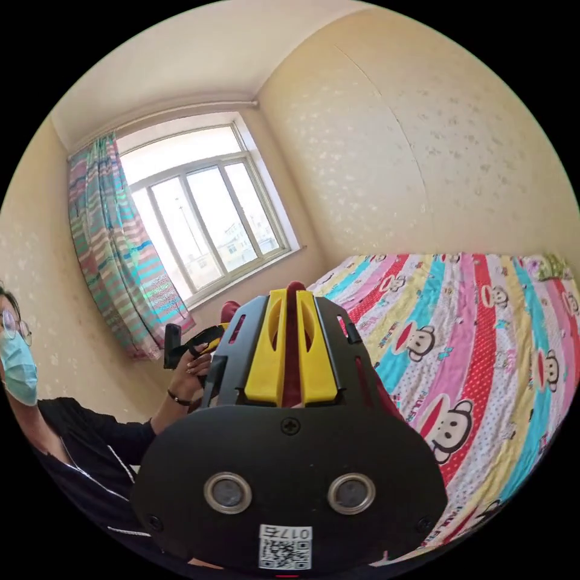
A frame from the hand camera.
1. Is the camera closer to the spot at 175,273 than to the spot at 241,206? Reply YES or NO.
YES.
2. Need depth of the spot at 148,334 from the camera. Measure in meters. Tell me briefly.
0.96 meters.
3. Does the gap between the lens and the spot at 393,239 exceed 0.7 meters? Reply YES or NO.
YES.
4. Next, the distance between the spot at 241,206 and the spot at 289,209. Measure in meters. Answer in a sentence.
I get 0.54 meters.
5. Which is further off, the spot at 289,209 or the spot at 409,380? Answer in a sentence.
The spot at 289,209 lies farther out.
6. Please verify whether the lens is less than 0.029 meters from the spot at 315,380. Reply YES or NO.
NO.
